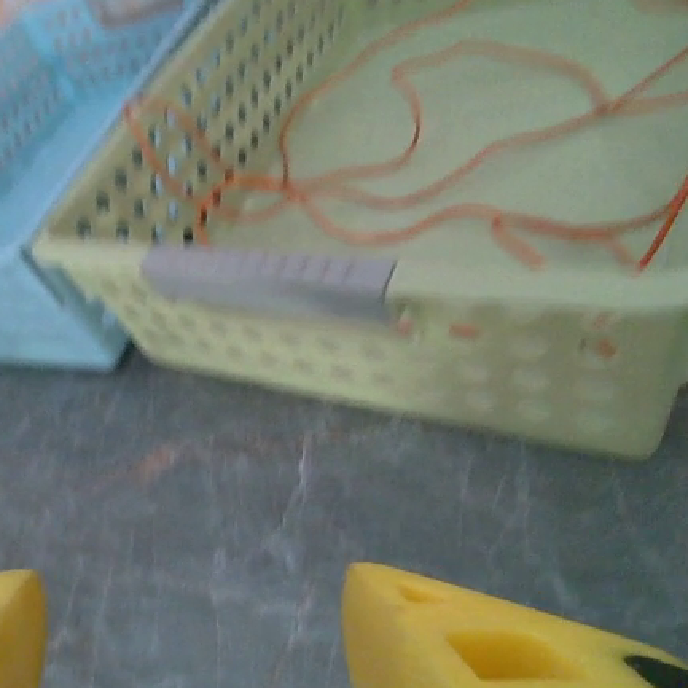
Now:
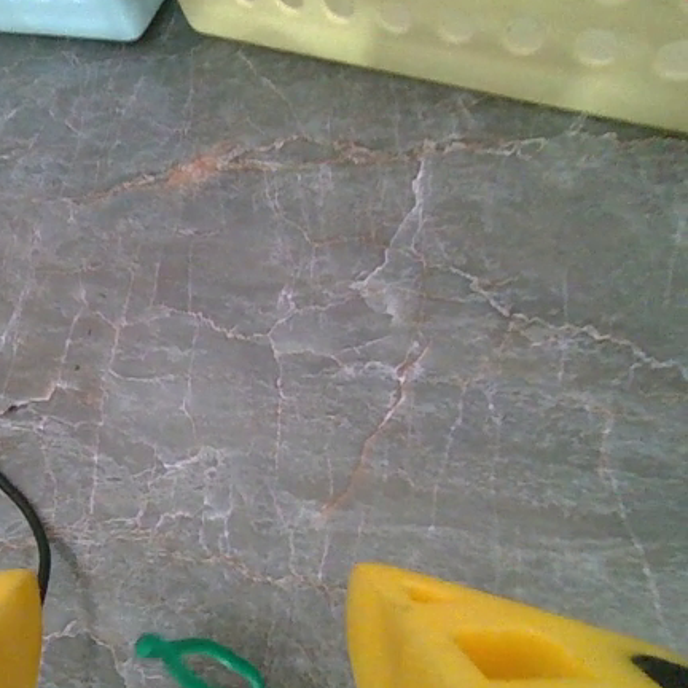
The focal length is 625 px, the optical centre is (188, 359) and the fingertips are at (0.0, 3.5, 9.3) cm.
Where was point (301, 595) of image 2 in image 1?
out of view
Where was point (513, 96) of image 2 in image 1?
[356, 404]
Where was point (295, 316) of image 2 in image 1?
[226, 568]
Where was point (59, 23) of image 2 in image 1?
[59, 358]
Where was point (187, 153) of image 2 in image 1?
[150, 449]
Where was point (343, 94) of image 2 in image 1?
[251, 403]
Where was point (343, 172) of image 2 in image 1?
[253, 459]
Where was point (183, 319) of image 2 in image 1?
[150, 576]
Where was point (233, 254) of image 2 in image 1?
[183, 524]
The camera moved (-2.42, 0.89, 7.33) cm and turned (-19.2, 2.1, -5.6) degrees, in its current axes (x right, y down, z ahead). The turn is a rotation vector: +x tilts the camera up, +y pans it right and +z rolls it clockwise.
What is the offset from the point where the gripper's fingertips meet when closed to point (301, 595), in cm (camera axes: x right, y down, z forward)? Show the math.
Same point in image 1: out of view, so can't triangulate
Depth by eye ≈ 12.4 cm
Right of the camera = (x − centre x) × depth ÷ focal length = (301 − 188) × 12.4 ÷ 625 = 2.2 cm
Down from the camera = (y − centre y) × depth ÷ focal length = (595 − 359) × 12.4 ÷ 625 = 4.7 cm
From the fingertips = (right, down, depth) − fingertips = (2.2, 4.7, 12.4) − (0.0, 3.5, 9.3) = (2.2, 1.2, 3.1) cm
Is that point where the fingertips would close? no
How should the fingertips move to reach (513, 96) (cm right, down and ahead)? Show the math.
Same point in image 1: (356, 404)
Lens distortion: small
Without the rotation = (356, 404) rotated by (19.2, -2.1, 5.6) degrees = (341, 207)
Parallax in x = 341 − 513 = -172 px
Pixels from centre = 341 − 188 = 153 px
Depth = (focal length × move right − pixels from centre × move ahead) ÷ parallax = (625 × (-2.42) − 153 × 7.33) ÷ (-172) = (-1512.5 − 1121.49) ÷ (-172) = -2633.99 ÷ (-172) = 15.3 cm
Right of the camera ≈ 8.1 cm
Down from the camera ≈ -6.5 cm
From the fingertips = (right, down, depth) − fingertips = (8.1, -6.5, 15.3) − (0.0, 3.5, 9.3) = (8.1, -10.0, 6.0) cm
Is that point where the fingertips would close? no
